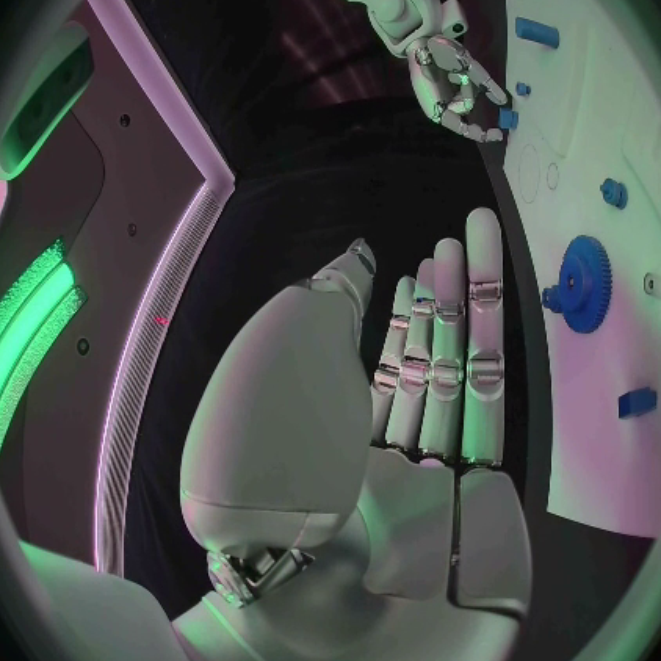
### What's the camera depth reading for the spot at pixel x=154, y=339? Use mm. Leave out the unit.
1019

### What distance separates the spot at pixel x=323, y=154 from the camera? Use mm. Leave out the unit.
1003

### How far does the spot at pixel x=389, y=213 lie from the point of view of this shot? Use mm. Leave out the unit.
761

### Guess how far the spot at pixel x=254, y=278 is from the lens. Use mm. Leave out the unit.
932

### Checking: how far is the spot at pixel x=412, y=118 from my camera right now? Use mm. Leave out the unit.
800

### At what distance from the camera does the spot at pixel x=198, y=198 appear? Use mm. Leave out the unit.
1139

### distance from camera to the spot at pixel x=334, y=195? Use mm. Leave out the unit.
899

